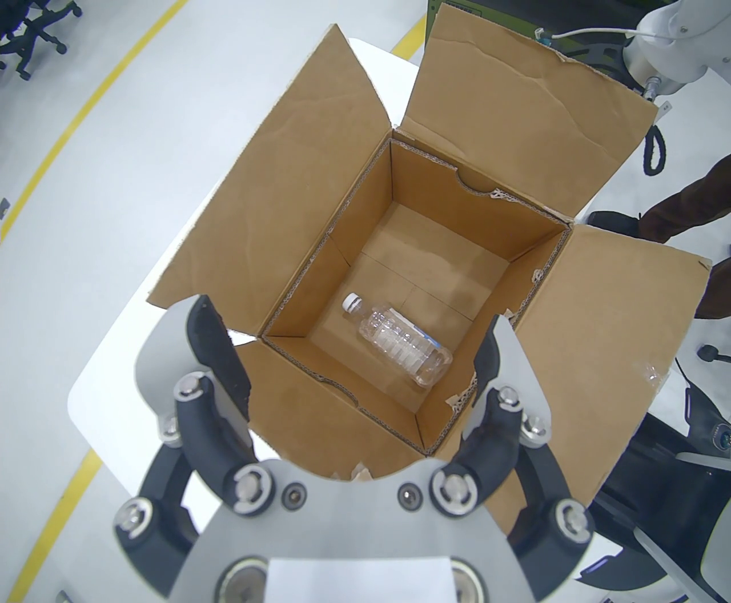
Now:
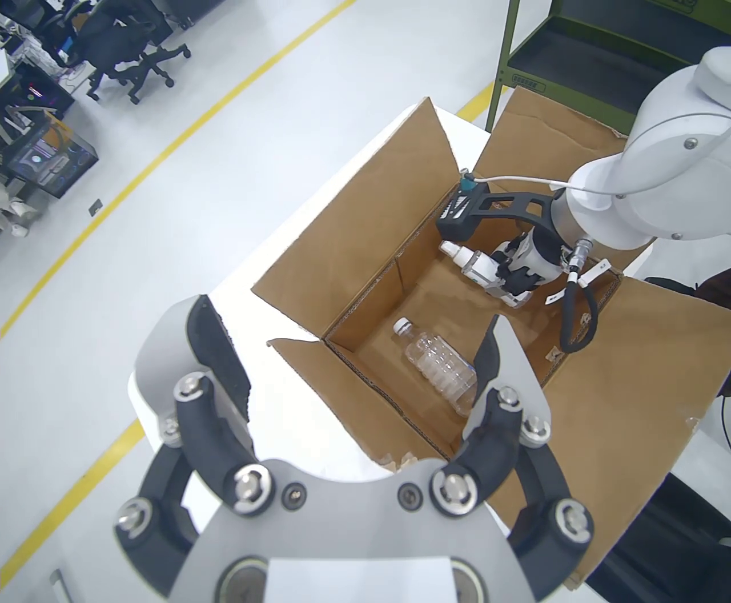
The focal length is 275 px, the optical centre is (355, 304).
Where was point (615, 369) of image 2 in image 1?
[571, 329]
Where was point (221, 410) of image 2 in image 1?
on the gripper
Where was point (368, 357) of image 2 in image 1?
[321, 340]
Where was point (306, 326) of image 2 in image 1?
[236, 327]
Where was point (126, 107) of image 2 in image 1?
[17, 86]
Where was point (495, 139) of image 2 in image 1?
[425, 73]
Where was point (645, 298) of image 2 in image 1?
[598, 248]
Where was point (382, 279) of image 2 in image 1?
[317, 258]
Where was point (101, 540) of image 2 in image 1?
[96, 555]
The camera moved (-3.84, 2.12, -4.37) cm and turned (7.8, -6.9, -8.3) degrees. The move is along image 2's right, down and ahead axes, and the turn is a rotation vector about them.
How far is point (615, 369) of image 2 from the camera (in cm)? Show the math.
In image 1: (571, 329)
Lens distortion: too large to triangulate
Depth ≈ 25.9 cm
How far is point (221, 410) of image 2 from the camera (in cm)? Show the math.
In image 1: it moves with the camera, so can't triangulate
Depth ≈ 8.2 cm
